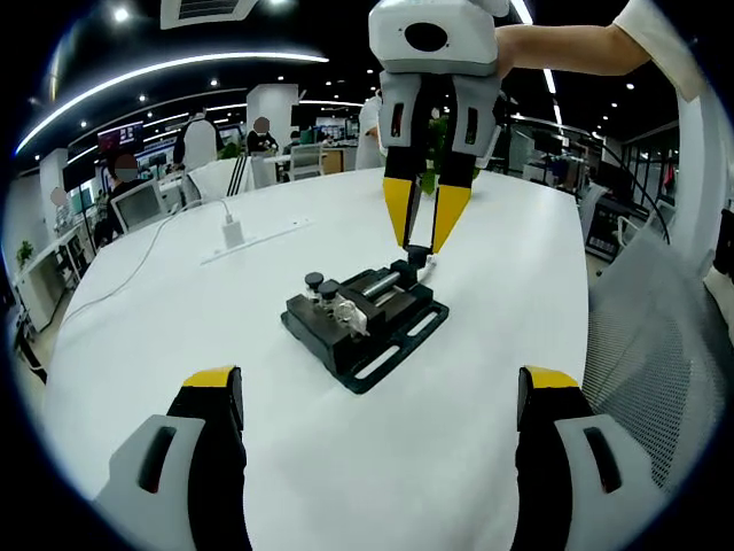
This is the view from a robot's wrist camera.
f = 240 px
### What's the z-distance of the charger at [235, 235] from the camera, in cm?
The camera is 42.4cm from the charger at [235, 235].

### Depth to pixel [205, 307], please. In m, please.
0.270m, roughly.

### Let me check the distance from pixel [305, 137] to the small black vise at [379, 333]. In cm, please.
I get 394.4cm.

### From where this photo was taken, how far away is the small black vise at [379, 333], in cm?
The small black vise at [379, 333] sits about 21.9cm away.

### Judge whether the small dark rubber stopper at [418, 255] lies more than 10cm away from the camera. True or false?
True.

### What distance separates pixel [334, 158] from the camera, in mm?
Close to 4238mm.

